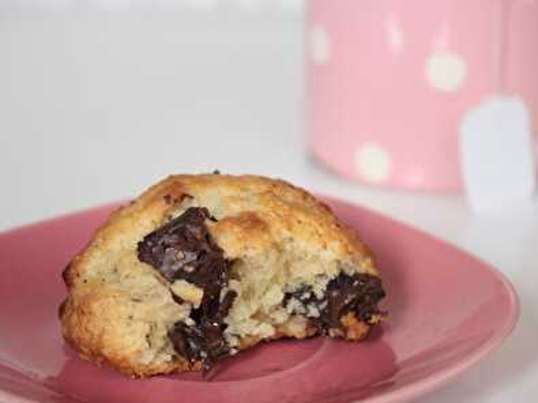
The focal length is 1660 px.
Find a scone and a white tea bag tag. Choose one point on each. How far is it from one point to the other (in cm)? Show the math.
Scone: at (215, 275), depth ≈ 37.1 cm
White tea bag tag: at (497, 153), depth ≈ 49.5 cm
Difference across the image ≈ 8.2 cm
Depth difference = 49.5 − 37.1 = 12.4 cm
Straight-line distance = √(difference across the image² + depth difference²) = √(8.2² + 12.4²) = 14.9 cm
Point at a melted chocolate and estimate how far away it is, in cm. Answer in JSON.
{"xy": [200, 271], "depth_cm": 36.8}
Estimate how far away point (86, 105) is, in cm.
59.1
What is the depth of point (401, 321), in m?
0.40
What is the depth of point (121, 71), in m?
0.64
